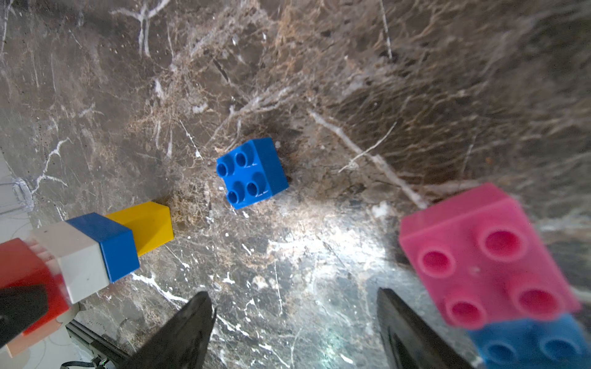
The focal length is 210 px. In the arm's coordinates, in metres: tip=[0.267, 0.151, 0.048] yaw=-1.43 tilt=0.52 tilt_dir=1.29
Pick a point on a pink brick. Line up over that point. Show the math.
Pink brick: at (485, 255)
Where the gripper would land: (325, 254)
Error right in the image ≈ 0.060 m
Error up in the image ≈ 0.040 m
Image right, in the arm's axes = (cos(yaw), sin(yaw)) = (cos(-1.43), sin(-1.43)) = (0.140, -0.990)
Image up, in the arm's axes = (-sin(yaw), cos(yaw)) = (0.990, 0.140)
Move = error right × image right + error up × image up = 0.060 × (0.140, -0.990) + 0.040 × (0.990, 0.140) = (0.048, -0.054) m
Target = tip + move = (0.267, 0.151) + (0.048, -0.054) = (0.315, 0.097) m
Length of the move = √(0.048² + (-0.054)²) = 0.072 m
Lined up before the move (within 0.02 m)? 0.072 ≥ 0.02, so no
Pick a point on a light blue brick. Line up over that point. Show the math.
Light blue brick: at (527, 342)
Where the gripper would land: (325, 254)
Error right in the image ≈ 0.083 m
Error up in the image ≈ 0.004 m
Image right, in the arm's axes = (cos(yaw), sin(yaw)) = (cos(-1.43), sin(-1.43)) = (0.140, -0.990)
Image up, in the arm's axes = (-sin(yaw), cos(yaw)) = (0.990, 0.140)
Move = error right × image right + error up × image up = 0.083 × (0.140, -0.990) + 0.004 × (0.990, 0.140) = (0.016, -0.082) m
Target = tip + move = (0.267, 0.151) + (0.016, -0.082) = (0.283, 0.069) m
Length of the move = √(0.016² + (-0.082)²) = 0.084 m
Lined up before the move (within 0.02 m)? 0.084 ≥ 0.02, so no
